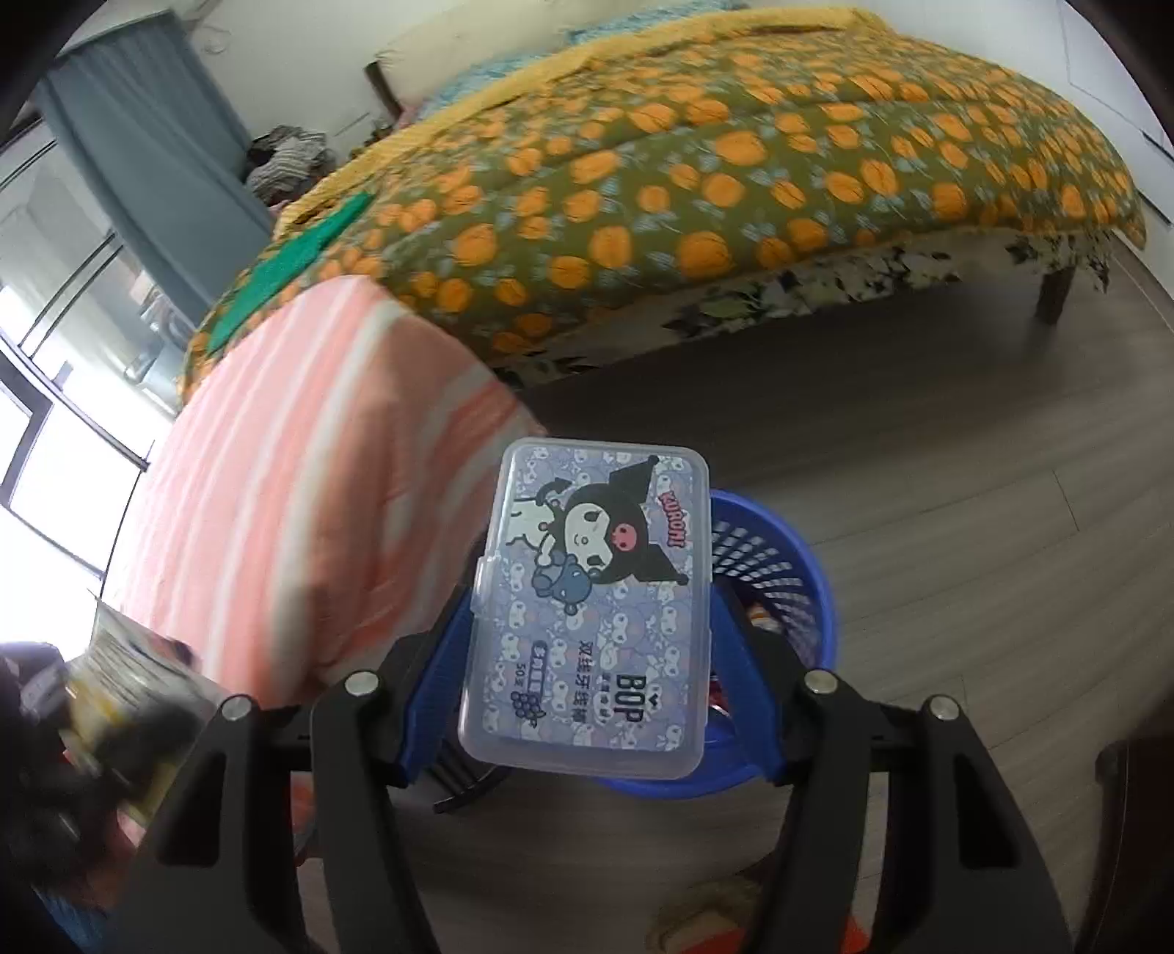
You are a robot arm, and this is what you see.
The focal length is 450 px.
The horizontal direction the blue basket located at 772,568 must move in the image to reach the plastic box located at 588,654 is left.
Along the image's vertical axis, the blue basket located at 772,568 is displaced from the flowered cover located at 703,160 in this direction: down.
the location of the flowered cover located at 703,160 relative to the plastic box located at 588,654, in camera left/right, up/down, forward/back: 4.5 inches right, 14.2 inches up and 9.8 inches forward
